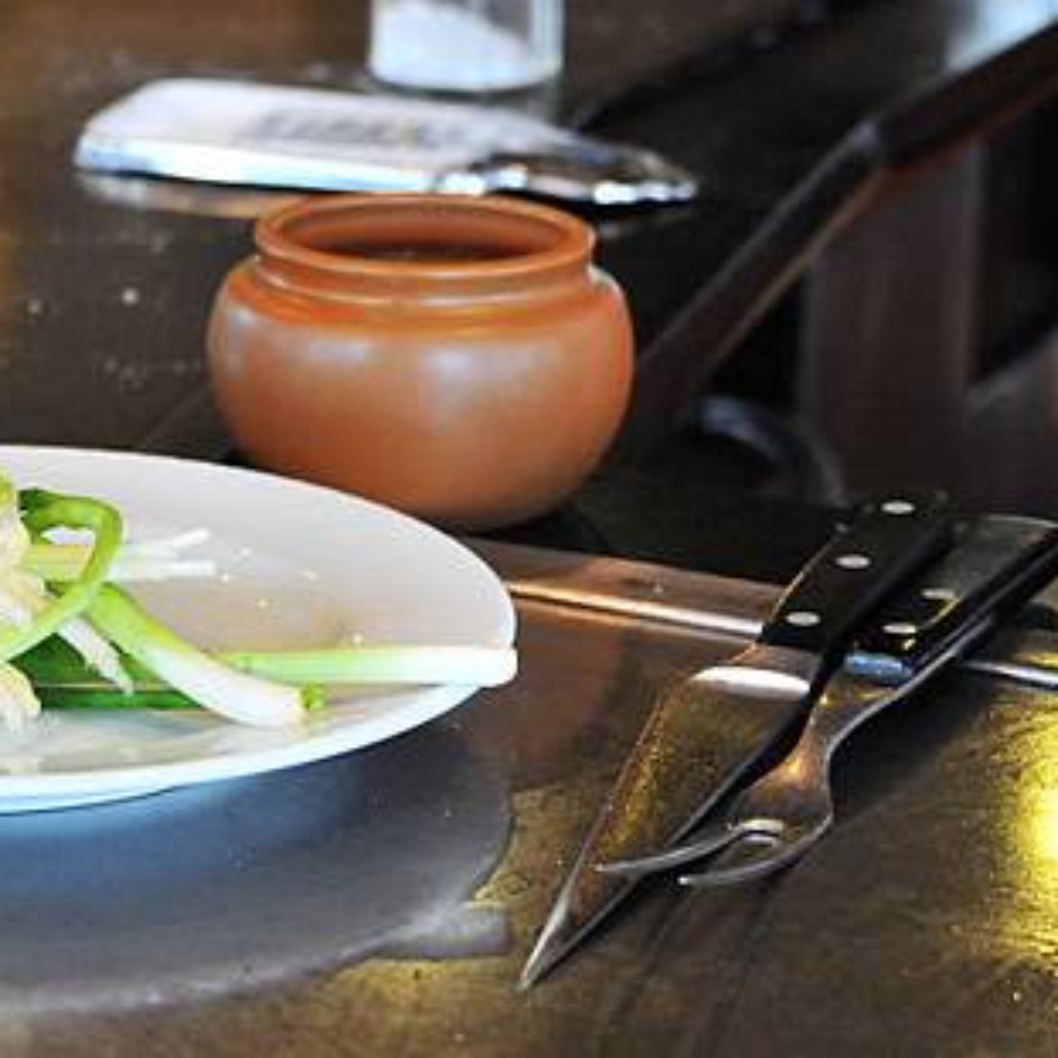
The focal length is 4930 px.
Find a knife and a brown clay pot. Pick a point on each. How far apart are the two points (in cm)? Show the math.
Knife: at (739, 709), depth ≈ 101.5 cm
Brown clay pot: at (423, 352), depth ≈ 115.1 cm
Offset across the image ≈ 9.6 cm
Depth offset = 115.1 - 101.5 = 13.6 cm
Straight-line distance = sqrt(offset across the image^2 + depth offset^2) = sqrt(9.6^2 + 13.6^2) = 16.6 cm
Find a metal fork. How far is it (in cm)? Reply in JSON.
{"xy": [862, 695], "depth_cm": 102.5}
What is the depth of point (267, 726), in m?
0.992
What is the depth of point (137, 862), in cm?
97.2
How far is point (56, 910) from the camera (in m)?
0.952
